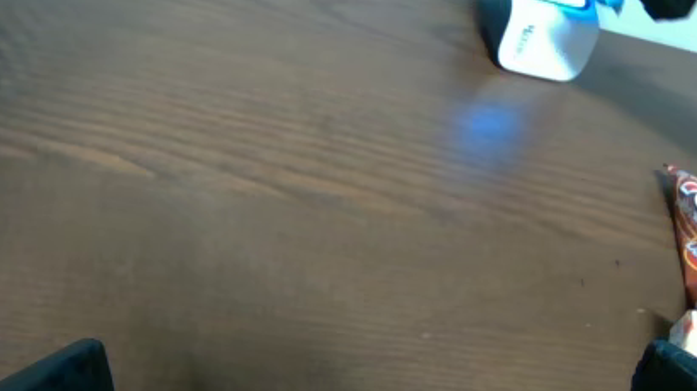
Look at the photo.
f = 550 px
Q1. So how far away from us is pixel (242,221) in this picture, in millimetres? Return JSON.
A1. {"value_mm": 301}

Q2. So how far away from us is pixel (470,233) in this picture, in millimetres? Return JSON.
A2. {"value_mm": 337}

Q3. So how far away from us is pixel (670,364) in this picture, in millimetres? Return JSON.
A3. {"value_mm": 84}

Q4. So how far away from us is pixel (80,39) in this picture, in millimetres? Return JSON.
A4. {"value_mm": 377}

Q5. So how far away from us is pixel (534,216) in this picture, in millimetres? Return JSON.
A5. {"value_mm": 364}

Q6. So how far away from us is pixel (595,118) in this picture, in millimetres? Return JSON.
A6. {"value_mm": 479}

